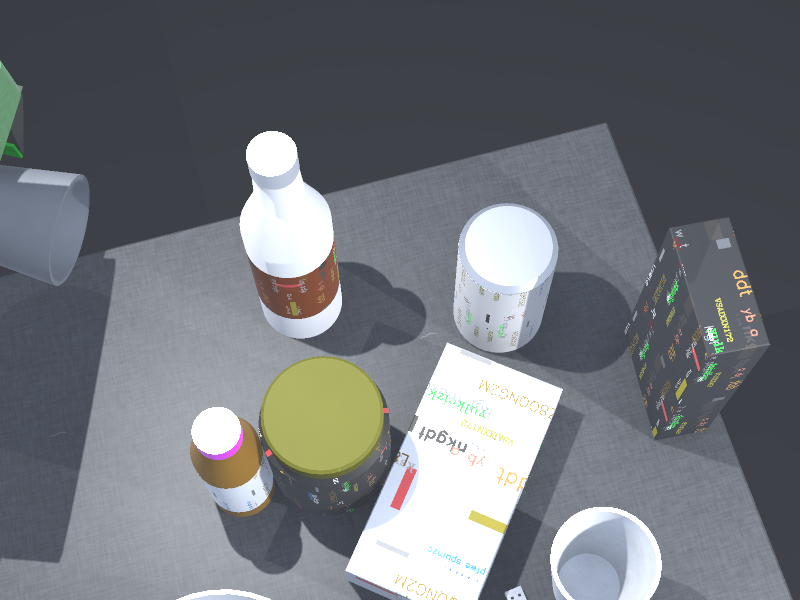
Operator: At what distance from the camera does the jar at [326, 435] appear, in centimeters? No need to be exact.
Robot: Approximately 82 cm.
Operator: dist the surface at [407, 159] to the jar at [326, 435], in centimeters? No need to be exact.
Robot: Roughly 107 cm.
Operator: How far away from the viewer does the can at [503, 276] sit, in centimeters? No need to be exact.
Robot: 85 cm, roughly.
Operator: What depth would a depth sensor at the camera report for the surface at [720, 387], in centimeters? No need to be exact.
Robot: Approximately 83 cm.
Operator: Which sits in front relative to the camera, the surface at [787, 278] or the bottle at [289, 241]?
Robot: The bottle at [289, 241] is the nearer one.
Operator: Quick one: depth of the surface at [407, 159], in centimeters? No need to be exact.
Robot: It's roughly 186 cm from the lens.
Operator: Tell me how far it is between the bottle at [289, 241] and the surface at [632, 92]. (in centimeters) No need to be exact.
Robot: It comes to 118 cm.
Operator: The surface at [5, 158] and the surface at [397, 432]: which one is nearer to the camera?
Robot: The closer one is the surface at [397, 432].
